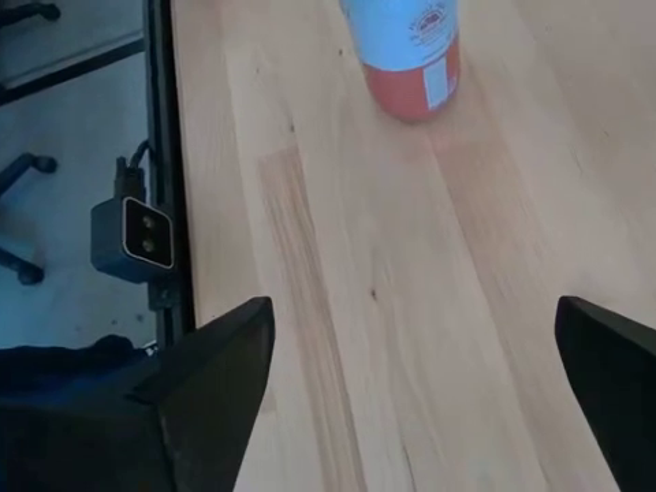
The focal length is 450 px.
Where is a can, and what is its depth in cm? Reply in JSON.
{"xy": [403, 29], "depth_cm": 23.4}
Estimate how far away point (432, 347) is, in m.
0.264
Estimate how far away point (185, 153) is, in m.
0.357
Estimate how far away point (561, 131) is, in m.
0.291
